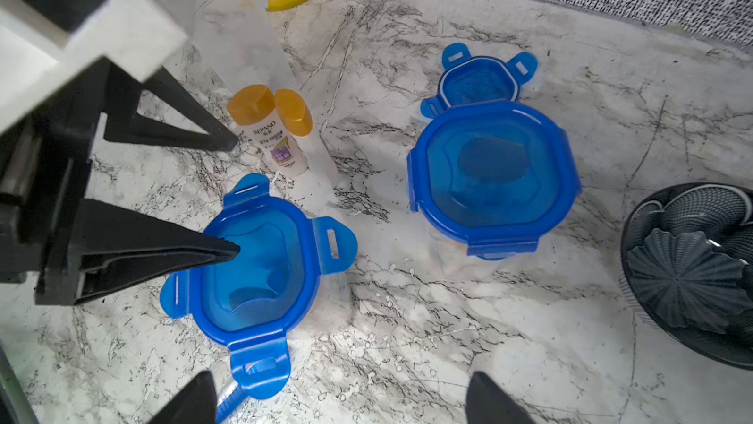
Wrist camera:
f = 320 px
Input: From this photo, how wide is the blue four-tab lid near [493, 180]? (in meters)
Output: Roughly 0.086 m
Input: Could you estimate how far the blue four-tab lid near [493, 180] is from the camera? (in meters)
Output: Roughly 0.180 m
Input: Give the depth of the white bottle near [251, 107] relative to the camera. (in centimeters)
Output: Roughly 27.9 cm
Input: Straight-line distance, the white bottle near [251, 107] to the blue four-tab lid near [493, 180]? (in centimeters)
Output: Roughly 20.6 cm
